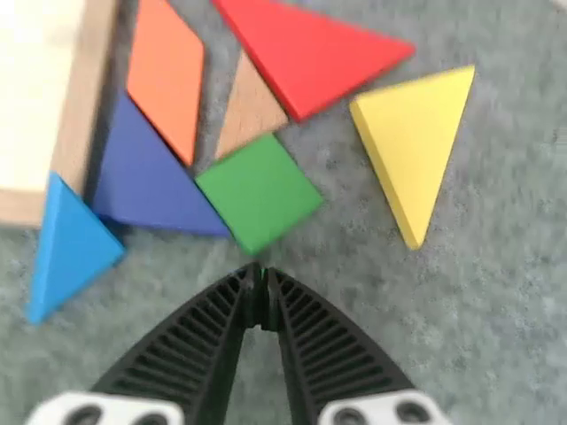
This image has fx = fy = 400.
The green square is approximately four centimetres in width.
In camera coordinates, the small plain-wood triangle has a depth of fifteen centimetres.
The range from the camera to the green square is fifteen centimetres.
